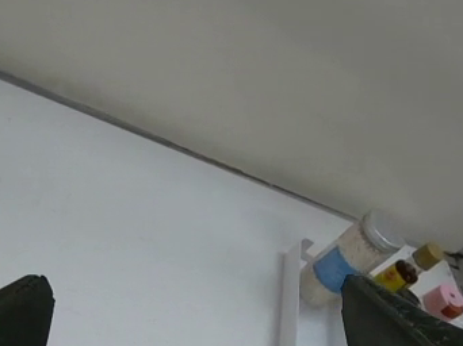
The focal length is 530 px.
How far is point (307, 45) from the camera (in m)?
0.67
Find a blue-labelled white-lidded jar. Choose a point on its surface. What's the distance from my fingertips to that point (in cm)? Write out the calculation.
Where the fingertips would meet: pixel (195, 285), depth: about 14.9 cm
Blue-labelled white-lidded jar: pixel (370, 239), depth: about 61.8 cm
Forward = object depth - fingertip depth = 61.8 - 14.9 = 46.9 cm
Right of the fingertips: about 18.6 cm
Down from the fingertips: about -0.2 cm
Straight-line distance = sqrt(forward^2 + right^2 + down^2) = sqrt(46.9^2 + 18.6^2 + (-0.2)^2) = 50.5 cm
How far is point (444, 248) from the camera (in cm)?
103.1
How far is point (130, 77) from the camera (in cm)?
68.9
